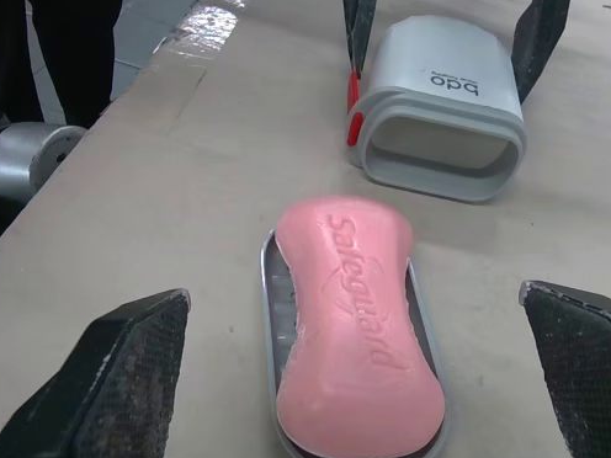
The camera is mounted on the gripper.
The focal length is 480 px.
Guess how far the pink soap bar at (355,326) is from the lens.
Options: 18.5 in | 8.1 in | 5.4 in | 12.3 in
5.4 in
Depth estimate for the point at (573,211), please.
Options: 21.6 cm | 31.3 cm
21.6 cm
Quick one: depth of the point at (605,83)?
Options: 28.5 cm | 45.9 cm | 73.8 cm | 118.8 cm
28.5 cm
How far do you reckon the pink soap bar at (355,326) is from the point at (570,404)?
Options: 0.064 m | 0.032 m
0.064 m
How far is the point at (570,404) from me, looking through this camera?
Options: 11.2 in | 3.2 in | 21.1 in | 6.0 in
3.2 in
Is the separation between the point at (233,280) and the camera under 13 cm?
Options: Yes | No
No
